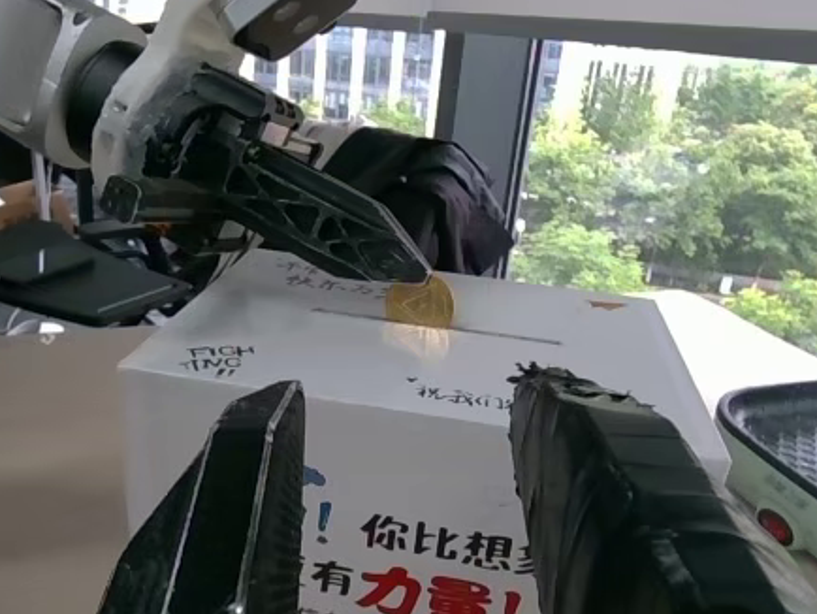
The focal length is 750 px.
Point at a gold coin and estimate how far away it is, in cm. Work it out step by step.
Pixel: (420, 306)
Endpoints: (389, 294), (454, 305)
Size in pixels = √((454 − 389)² + (305 − 294)²) = 66 px
Real size ≈ 2.3 cm
Depth = focal length × real size / size in pixels = 750 × 2.3 / 66 = 26.1 cm
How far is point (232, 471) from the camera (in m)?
0.073
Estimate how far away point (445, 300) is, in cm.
26.1
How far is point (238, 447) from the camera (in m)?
0.076
